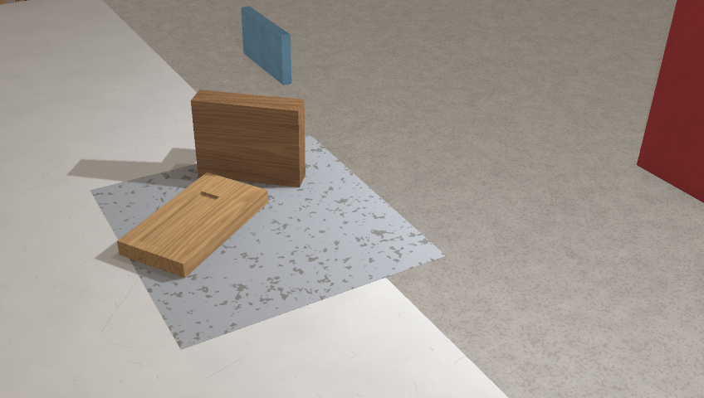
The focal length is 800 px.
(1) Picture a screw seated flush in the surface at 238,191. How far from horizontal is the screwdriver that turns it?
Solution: 90°.
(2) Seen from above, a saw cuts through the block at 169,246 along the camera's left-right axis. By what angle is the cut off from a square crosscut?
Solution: 26°.
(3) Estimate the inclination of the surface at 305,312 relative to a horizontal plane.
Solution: 0°.
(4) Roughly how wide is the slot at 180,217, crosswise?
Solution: 1.1 inches.
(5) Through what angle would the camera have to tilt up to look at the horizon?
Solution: 33°.
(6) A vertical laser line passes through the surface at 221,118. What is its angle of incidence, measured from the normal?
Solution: 90°.
